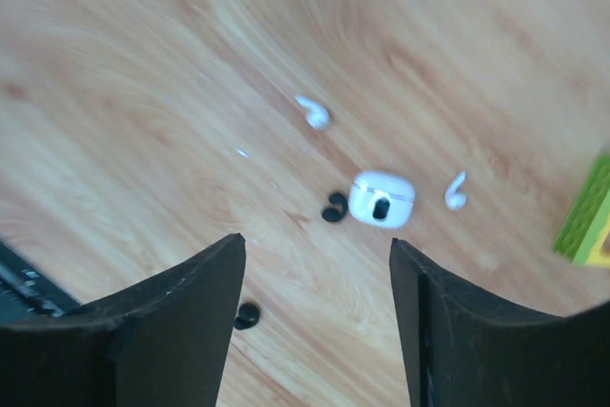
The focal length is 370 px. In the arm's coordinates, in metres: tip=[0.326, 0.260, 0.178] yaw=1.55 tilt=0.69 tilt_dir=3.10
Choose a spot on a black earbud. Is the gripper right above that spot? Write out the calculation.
Black earbud: pixel (335, 212)
Where the gripper would land: (321, 184)
Offset right in the image ≈ 0.012 m
Offset up in the image ≈ -0.024 m
Image right, in the arm's axes = (cos(yaw), sin(yaw)) = (cos(1.55), sin(1.55)) = (0.021, 1.000)
Image up, in the arm's axes = (-sin(yaw), cos(yaw)) = (-1.000, 0.021)
Move = offset right × image right + offset up × image up = 0.012 × (0.021, 1.000) + (-0.024) × (-1.000, 0.021) = (0.024, 0.011) m
Goal = tip + move = (0.326, 0.260) + (0.024, 0.011) = (0.350, 0.271) m
Length of the move = √(0.024² + 0.011²) = 0.026 m
Lined up (within 0.02 m)? 0.026 ≥ 0.02, so no
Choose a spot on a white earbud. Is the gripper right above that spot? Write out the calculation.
White earbud: pixel (454, 199)
Where the gripper would land: (321, 184)
Offset right in the image ≈ 0.114 m
Offset up in the image ≈ -0.012 m
Image right, in the arm's axes = (cos(yaw), sin(yaw)) = (cos(1.55), sin(1.55)) = (0.021, 1.000)
Image up, in the arm's axes = (-sin(yaw), cos(yaw)) = (-1.000, 0.021)
Move = offset right × image right + offset up × image up = 0.114 × (0.021, 1.000) + (-0.012) × (-1.000, 0.021) = (0.014, 0.114) m
Goal = tip + move = (0.326, 0.260) + (0.014, 0.114) = (0.340, 0.374) m
Length of the move = √(0.014² + 0.114²) = 0.115 m
Lined up (within 0.02 m)? 0.115 ≥ 0.02, so no
